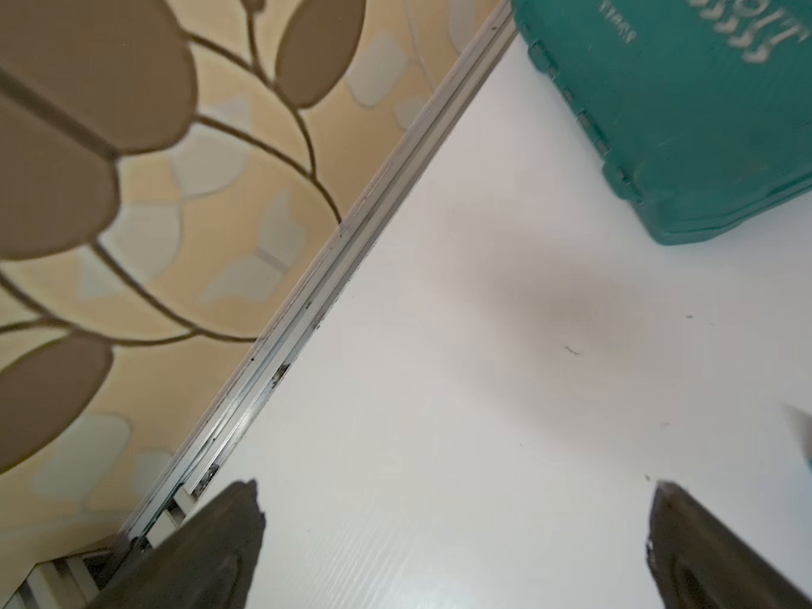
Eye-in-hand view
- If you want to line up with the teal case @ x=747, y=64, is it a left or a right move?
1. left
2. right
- 2
